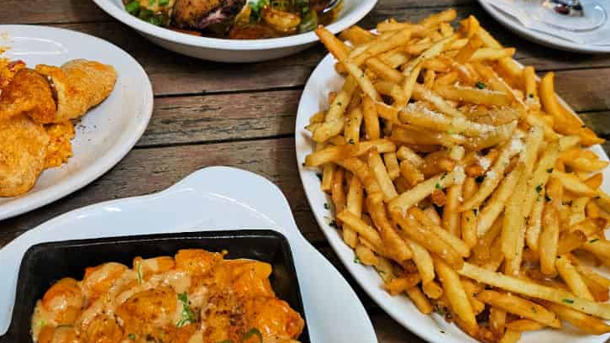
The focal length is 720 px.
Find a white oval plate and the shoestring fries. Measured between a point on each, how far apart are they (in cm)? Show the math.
White oval plate: pixel (433, 324), depth ~ 36.1 cm
Shoestring fries: pixel (468, 182), depth ~ 39.1 cm
Difference across the image ~ 7.8 cm
Depth difference = 39.1 - 36.1 = 3.0 cm
Distance = sqrt(difference across the image**2 + depth difference**2) = sqrt(7.8**2 + 3.0**2) = 8.4 cm
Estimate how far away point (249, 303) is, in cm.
33.8
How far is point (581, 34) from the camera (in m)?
0.57
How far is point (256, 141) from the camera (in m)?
0.48
